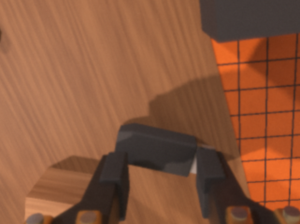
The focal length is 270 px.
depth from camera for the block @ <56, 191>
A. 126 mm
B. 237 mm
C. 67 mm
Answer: A
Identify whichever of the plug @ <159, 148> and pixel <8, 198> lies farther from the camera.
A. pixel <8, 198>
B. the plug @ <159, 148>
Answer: A
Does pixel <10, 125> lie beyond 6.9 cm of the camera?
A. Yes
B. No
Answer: A
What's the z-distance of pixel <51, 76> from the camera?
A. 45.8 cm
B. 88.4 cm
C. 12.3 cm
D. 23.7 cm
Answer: C
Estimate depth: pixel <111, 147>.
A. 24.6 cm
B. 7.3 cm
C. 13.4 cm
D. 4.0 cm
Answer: C
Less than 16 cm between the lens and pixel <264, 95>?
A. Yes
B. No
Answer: A
